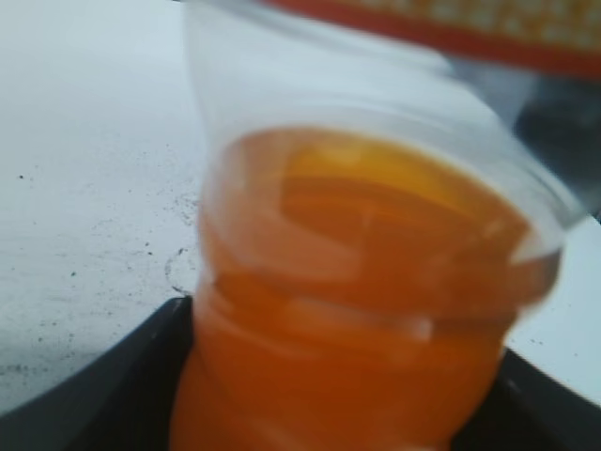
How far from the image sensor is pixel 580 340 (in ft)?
0.588

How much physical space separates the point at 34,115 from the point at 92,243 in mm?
112

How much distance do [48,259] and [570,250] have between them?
0.767 feet

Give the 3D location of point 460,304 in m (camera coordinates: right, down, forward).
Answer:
(0.065, 0.039, 0.189)

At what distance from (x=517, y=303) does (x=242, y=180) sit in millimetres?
137

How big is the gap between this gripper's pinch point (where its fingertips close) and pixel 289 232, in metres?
0.084

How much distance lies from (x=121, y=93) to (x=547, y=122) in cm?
31.1

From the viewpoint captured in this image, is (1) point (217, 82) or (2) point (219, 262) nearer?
(2) point (219, 262)

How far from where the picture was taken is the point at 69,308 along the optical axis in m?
0.146

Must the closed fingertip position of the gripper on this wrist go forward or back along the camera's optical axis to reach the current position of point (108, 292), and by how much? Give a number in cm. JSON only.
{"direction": "forward", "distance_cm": 3.3}

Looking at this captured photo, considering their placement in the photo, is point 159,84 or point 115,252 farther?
point 159,84

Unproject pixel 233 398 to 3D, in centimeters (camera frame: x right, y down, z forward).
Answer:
(-1.3, 3.7, 9.2)

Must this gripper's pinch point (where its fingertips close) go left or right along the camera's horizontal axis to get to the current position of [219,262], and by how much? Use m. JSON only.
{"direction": "left", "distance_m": 0.033}

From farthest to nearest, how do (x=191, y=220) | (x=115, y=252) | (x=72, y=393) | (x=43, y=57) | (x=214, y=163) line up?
1. (x=43, y=57)
2. (x=214, y=163)
3. (x=191, y=220)
4. (x=115, y=252)
5. (x=72, y=393)

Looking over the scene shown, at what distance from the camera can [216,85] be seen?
324mm

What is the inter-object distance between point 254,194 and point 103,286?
86 mm

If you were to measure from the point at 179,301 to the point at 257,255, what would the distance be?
0.070 metres

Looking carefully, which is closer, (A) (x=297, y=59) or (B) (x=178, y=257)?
(B) (x=178, y=257)

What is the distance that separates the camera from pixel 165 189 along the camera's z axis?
0.211 metres

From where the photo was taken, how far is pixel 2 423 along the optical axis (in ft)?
0.219

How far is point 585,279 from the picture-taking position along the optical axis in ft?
0.703

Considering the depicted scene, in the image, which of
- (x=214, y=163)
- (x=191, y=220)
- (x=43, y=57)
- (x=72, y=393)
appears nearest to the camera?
(x=72, y=393)

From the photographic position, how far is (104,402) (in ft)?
0.240

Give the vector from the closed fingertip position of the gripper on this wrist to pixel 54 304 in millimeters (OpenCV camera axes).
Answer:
(-79, -2, 25)

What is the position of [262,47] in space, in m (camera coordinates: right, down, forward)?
(-0.028, -0.121, 0.344)

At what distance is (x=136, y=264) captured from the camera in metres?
0.168

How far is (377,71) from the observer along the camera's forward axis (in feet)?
1.135
